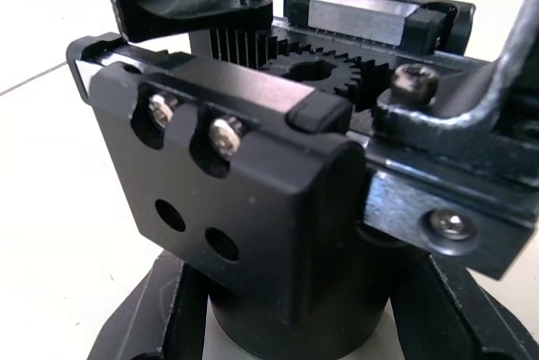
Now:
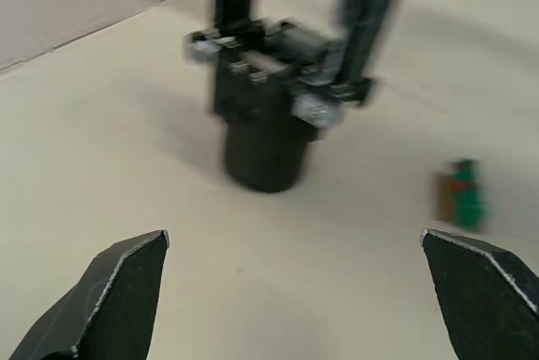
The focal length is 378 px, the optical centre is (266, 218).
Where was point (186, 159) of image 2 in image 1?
hidden
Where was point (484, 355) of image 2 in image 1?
on the gripper
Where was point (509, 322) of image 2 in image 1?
on the gripper
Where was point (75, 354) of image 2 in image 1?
on the gripper
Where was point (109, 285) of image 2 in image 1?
on the gripper
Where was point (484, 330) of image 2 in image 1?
on the gripper
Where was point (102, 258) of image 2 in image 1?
on the gripper
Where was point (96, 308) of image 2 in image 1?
on the gripper
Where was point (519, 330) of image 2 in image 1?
on the gripper
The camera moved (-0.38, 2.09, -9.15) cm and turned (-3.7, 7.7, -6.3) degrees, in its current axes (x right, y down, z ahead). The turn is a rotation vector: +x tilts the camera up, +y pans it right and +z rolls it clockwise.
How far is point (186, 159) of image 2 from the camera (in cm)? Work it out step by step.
Match in image 1: hidden, so can't triangulate
Depth ≈ 22.7 cm
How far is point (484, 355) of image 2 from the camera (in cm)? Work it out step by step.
Match in image 1: it moves with the camera, so can't triangulate
Depth ≈ 7.5 cm
